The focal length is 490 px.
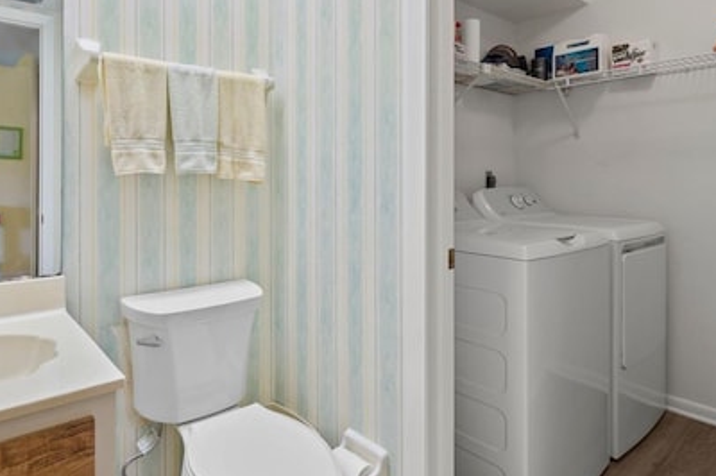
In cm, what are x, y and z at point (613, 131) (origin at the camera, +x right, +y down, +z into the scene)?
(130, -57, 278)

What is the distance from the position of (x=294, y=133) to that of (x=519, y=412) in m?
1.19

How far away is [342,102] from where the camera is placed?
1569 mm

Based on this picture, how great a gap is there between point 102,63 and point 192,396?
1.01m

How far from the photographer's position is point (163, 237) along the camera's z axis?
5.13ft

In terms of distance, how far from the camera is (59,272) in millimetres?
1326

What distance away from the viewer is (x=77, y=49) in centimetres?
127

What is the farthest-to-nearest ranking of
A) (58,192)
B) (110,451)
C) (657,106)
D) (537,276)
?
(657,106), (537,276), (58,192), (110,451)

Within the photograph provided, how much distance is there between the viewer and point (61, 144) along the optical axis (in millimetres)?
1306

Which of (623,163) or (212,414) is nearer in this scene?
(212,414)

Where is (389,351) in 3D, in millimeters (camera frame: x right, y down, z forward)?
(77, 325, 1520)

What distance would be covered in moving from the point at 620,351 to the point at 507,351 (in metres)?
0.76

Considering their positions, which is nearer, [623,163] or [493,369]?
[493,369]

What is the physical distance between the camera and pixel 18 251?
127 cm

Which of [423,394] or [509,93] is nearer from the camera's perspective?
[423,394]

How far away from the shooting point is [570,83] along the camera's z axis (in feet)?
8.85

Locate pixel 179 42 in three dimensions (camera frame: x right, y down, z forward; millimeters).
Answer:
(-596, -654, 1520)

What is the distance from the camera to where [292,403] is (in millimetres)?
1868

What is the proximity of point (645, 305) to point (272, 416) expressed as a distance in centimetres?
177

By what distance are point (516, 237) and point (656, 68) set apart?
4.18ft

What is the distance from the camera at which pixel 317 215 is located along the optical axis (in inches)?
66.8

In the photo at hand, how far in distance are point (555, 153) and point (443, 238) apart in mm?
1805

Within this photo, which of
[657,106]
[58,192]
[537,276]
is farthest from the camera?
[657,106]
